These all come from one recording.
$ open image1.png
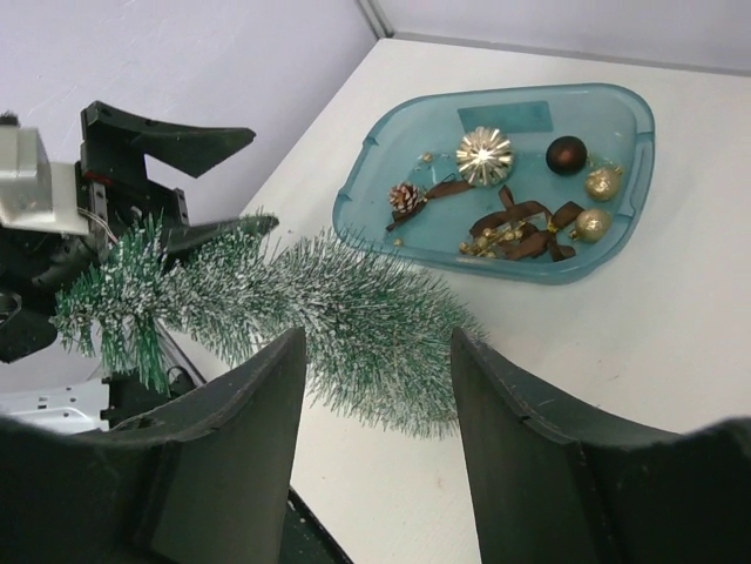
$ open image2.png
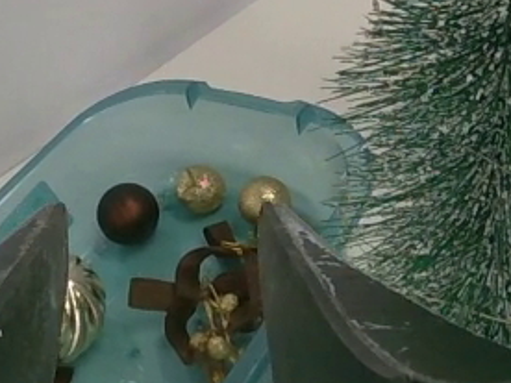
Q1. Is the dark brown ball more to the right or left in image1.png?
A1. Right

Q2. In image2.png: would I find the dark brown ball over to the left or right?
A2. Left

